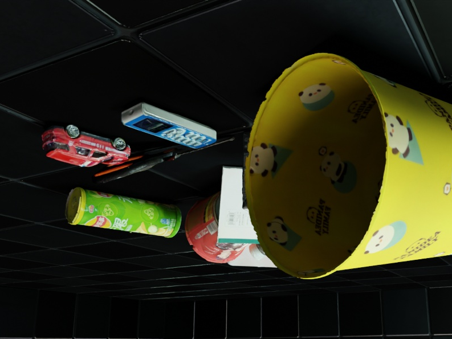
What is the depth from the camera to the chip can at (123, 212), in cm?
104.2
